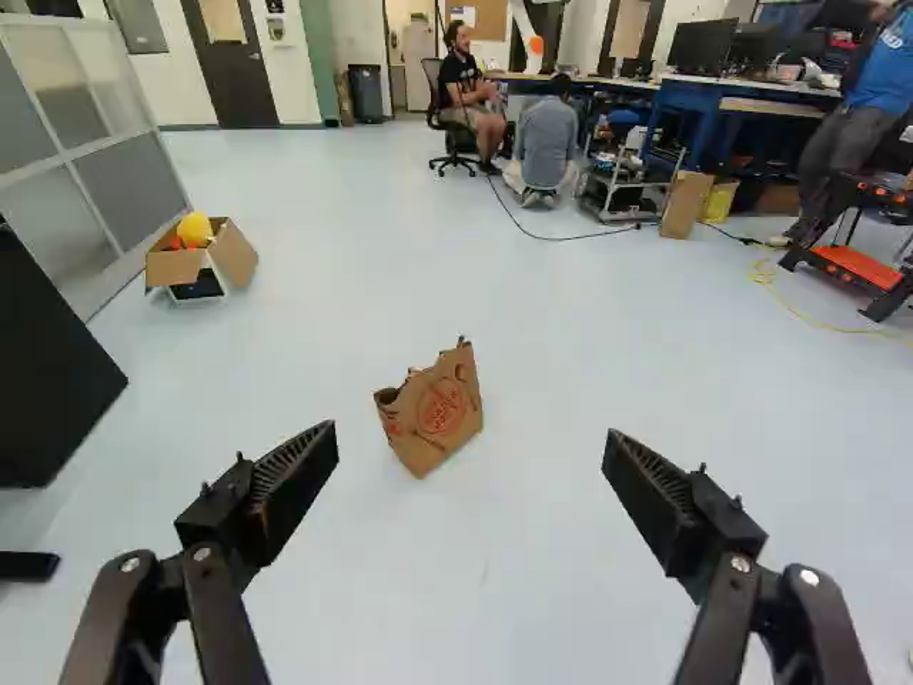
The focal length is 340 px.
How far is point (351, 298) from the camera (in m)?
1.80
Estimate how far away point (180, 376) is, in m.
1.35
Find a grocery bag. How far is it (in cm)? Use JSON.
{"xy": [434, 414], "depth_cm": 101.5}
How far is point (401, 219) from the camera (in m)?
2.69
